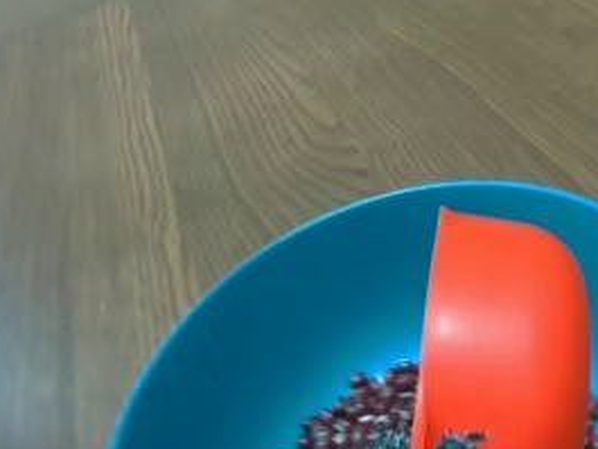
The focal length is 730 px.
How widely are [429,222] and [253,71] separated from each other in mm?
409

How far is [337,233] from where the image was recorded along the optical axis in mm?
260

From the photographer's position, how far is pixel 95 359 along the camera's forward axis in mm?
410

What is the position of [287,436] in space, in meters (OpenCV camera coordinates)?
(-0.003, 0.074, 0.261)

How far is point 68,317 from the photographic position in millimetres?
449

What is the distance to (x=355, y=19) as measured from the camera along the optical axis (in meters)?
0.651

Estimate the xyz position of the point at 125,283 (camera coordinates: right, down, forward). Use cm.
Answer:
(-9.9, 3.4, 45.6)

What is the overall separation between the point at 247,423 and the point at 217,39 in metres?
0.525

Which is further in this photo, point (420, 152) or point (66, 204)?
point (66, 204)

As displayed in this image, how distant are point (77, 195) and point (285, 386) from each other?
34.0 centimetres

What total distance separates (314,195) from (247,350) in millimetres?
213

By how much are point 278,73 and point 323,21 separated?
0.290 ft

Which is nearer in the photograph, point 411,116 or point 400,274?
point 400,274

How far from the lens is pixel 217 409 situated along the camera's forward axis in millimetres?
246

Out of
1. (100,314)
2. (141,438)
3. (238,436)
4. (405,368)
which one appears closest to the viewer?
(141,438)

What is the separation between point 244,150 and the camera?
0.531 meters

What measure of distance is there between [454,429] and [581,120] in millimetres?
365

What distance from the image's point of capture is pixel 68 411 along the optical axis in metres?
0.387

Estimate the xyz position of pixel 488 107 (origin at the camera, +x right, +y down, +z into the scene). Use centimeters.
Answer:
(12.5, -7.8, 47.1)

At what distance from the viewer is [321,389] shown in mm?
271

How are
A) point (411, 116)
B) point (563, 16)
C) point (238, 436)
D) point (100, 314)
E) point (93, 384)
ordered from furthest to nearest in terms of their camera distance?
point (563, 16)
point (411, 116)
point (100, 314)
point (93, 384)
point (238, 436)

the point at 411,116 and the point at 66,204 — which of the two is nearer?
the point at 411,116

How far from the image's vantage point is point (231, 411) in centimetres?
25.0
